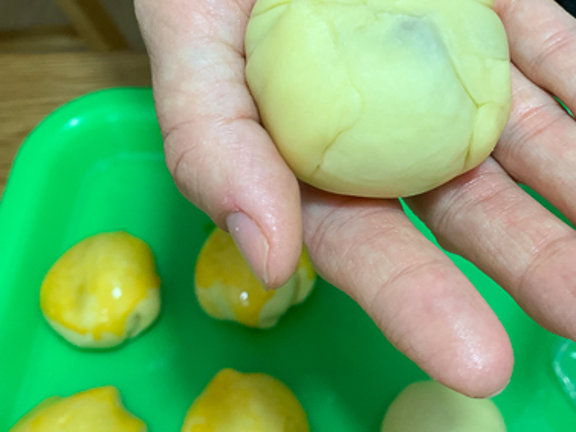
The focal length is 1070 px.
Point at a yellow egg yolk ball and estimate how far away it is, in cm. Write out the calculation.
Position in the image: (103, 290)
Edge pixels: (52, 327), (152, 254)
Span in pixels = √((152 - 52)² + (327 - 254)²) = 124 px
Real span ≈ 5.0 cm
Depth = focal length · real span / span in pixels = 1070 · 5.0 / 124 = 43.1 cm
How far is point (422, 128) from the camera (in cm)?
34.7
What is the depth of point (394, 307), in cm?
31.5
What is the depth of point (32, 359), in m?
0.442
